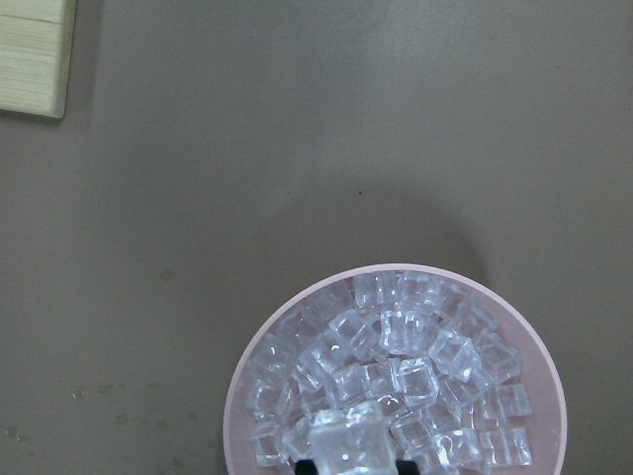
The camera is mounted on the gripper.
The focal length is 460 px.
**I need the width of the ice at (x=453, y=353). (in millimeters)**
29

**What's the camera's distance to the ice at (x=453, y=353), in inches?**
11.1

